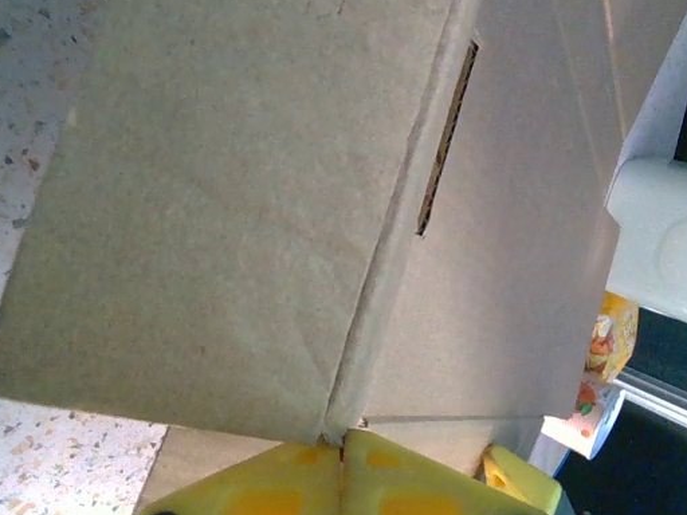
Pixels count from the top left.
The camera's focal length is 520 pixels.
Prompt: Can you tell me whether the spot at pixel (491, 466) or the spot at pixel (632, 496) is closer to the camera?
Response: Pretty sure it's the spot at pixel (491, 466).

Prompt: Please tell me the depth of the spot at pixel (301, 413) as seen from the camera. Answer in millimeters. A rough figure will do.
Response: Its depth is about 85 mm.

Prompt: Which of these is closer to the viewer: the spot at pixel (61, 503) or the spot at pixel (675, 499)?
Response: The spot at pixel (61, 503), by the look of it.

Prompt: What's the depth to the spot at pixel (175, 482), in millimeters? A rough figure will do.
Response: 118 mm from the camera.

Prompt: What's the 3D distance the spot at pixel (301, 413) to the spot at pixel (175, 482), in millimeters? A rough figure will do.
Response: Estimated: 53 mm.

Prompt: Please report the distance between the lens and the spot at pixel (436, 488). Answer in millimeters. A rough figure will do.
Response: 70 mm or so.

